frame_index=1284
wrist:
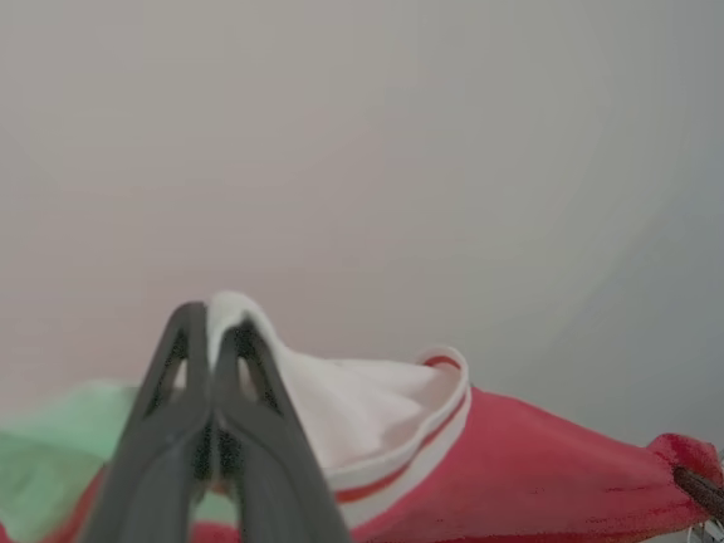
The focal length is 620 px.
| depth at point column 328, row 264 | 0.405 m. |
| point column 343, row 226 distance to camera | 0.402 m. |
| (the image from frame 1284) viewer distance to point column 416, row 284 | 0.453 m. |
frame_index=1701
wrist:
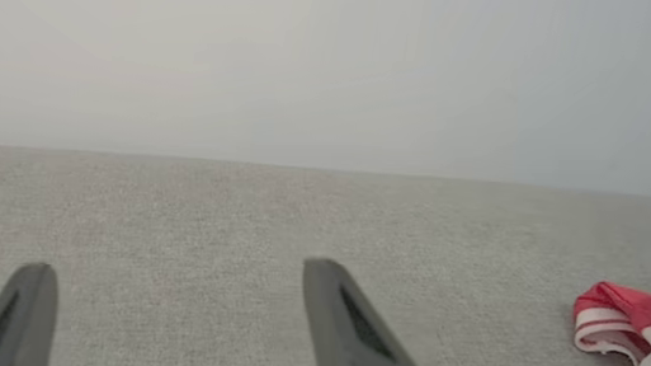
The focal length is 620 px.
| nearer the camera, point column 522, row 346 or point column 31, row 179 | Point column 522, row 346. |
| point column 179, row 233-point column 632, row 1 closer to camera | Point column 179, row 233. |
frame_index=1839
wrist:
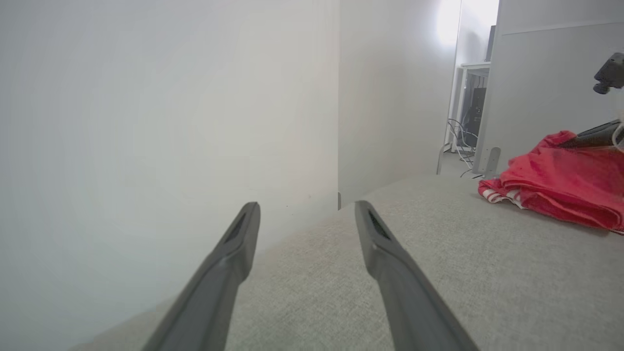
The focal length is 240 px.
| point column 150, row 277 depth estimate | 0.305 m. |
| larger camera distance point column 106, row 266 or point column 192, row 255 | Point column 192, row 255. |
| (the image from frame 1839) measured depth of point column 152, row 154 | 0.290 m. |
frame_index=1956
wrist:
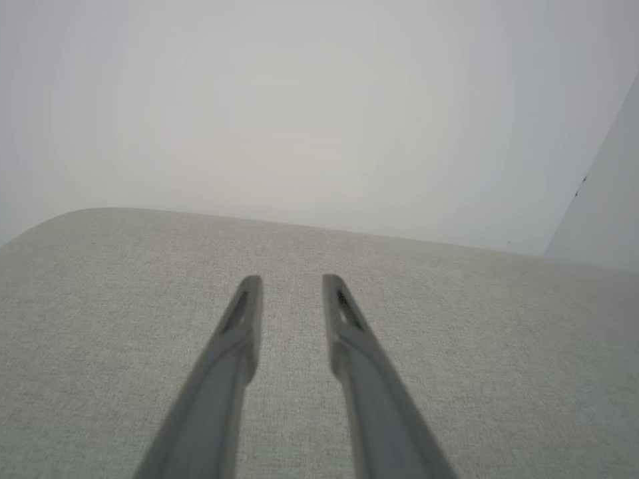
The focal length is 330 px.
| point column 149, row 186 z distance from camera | 0.645 m. |
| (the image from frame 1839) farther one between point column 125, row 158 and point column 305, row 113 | Point column 305, row 113. |
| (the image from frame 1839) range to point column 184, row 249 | 0.332 m. |
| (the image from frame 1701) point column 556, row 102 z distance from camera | 0.721 m. |
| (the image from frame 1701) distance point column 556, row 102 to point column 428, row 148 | 0.142 m. |
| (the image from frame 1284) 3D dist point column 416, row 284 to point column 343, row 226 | 0.080 m. |
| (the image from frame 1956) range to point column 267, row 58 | 0.555 m. |
